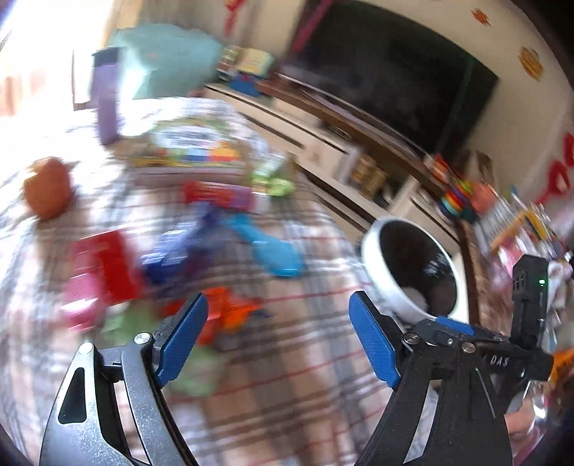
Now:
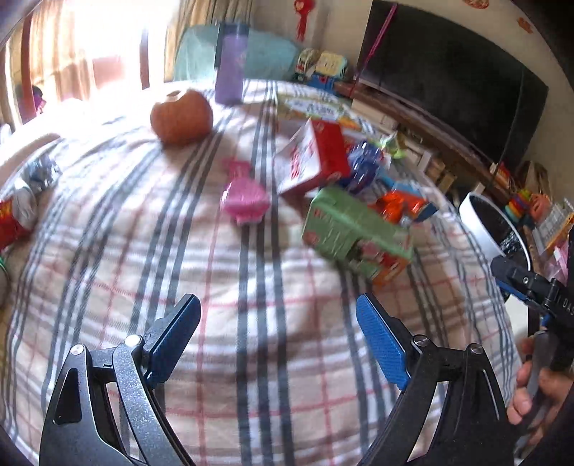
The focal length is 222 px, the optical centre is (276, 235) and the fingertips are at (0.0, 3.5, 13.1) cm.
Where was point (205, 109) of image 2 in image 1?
[61, 177]
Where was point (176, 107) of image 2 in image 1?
[35, 185]
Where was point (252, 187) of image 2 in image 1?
[88, 286]
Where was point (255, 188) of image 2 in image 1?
[91, 286]
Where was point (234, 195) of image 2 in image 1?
[69, 301]
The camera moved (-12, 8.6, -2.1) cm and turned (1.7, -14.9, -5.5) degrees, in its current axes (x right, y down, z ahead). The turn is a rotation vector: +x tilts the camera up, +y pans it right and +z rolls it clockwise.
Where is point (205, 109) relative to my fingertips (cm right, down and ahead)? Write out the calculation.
Match in image 1: (61, 177)
Lens distortion: large, but it has little effect on this depth
Without the rotation = (61, 177) rotated by (-1.7, 14.9, 5.5) degrees = (158, 179)
Parallax in y = 179 - 109 = 70 px
Pixels from centre = 179 - 235 = -56 px
Depth = (focal length × move down - pixels from centre × move ahead) / parallax = (222 × 8.6 - (-56) × (-2.1)) / 70 = (1909.2 - 117.6) / 70 = 1791.6 / 70 = 25.6 cm
Right of the camera ≈ -9.6 cm
Down from the camera ≈ -17.2 cm
From the fingertips = (right, down, depth) - fingertips = (-9.6, -17.2, 25.6) - (0.0, 3.5, 13.1) = (-9.6, -20.7, 12.5) cm
Would the fingertips close on that exact spot? no
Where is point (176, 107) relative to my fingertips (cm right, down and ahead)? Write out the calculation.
Match in image 1: (35, 185)
Lens distortion: large, but it has little effect on this depth
Without the rotation = (35, 185) rotated by (-1.7, 14.9, 5.5) degrees = (140, 185)
Parallax in y = 185 - 107 = 78 px
Pixels from centre = 185 - 235 = -50 px
Depth = (focal length × move down - pixels from centre × move ahead) / parallax = (222 × 8.6 - (-50) × (-2.1)) / 78 = (1909.2 - 105) / 78 = 1804.2 / 78 = 23.1 cm
Right of the camera ≈ -12.9 cm
Down from the camera ≈ -16.6 cm
From the fingertips = (right, down, depth) - fingertips = (-12.9, -16.6, 23.1) - (0.0, 3.5, 13.1) = (-12.9, -20.1, 10.0) cm
Would the fingertips close on that exact spot? no
